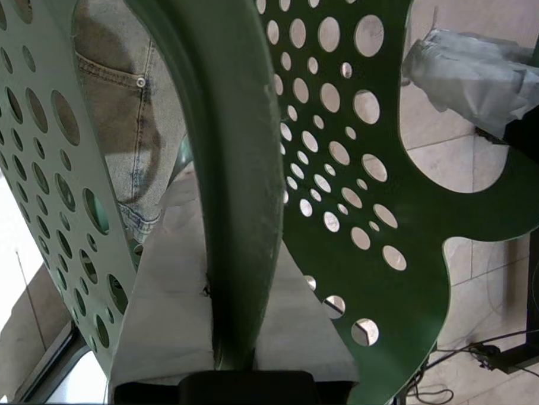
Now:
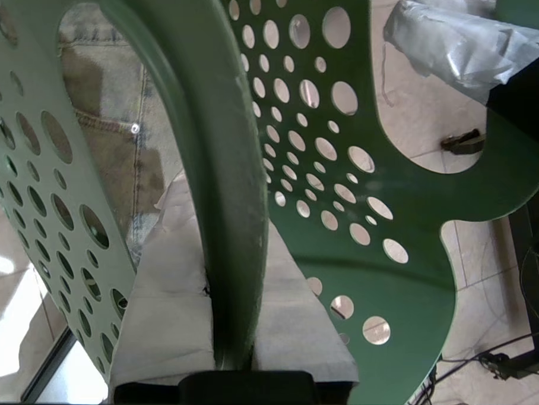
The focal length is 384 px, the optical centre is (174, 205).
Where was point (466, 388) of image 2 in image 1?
[452, 374]
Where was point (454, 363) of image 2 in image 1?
[444, 352]
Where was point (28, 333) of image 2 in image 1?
[10, 320]
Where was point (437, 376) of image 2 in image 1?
[428, 364]
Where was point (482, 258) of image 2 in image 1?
[491, 251]
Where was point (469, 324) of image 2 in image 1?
[467, 316]
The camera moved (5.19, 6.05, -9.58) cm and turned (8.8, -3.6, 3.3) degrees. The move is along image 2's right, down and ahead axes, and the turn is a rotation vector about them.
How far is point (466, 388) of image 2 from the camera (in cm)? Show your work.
Match in image 1: (452, 374)
Lens distortion: too large to triangulate
Depth by eye ≈ 83.5 cm
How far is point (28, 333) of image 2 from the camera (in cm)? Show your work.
Match in image 1: (10, 320)
Lens distortion: small
With the camera's turn undone = (10, 320) rotated by (-8.8, 3.6, -3.3) degrees = (38, 393)
Shift in y = 393 − 333 = 60 px
Pixels from centre = 393 − 205 = 188 px
Depth = (focal length × move down − pixels from centre × move ahead) ÷ shift = (384 × 6.05 − 188 × (-9.58)) ÷ 60 = (2323.2 − (-1801.04)) ÷ 60 = 4124.24 ÷ 60 = 68.7 cm
